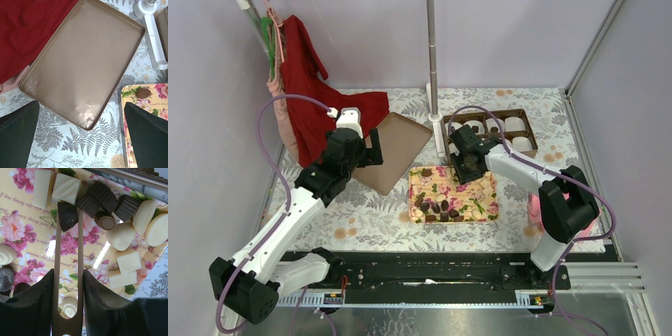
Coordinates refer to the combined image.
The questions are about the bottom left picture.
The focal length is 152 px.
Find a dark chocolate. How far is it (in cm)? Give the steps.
Pixel: (67, 215)
Edges: (66, 202), (70, 228)
Span in the image = √((70 - 66)² + (228 - 202)²) = 26 px
Actual span ≈ 2.7 cm
Distance from the camera = focal length · actual span / span in the image = 152 · 2.7 / 26 = 15.8 cm
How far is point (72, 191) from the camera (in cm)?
15.0
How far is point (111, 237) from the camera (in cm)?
17.5
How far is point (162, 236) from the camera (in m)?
0.171
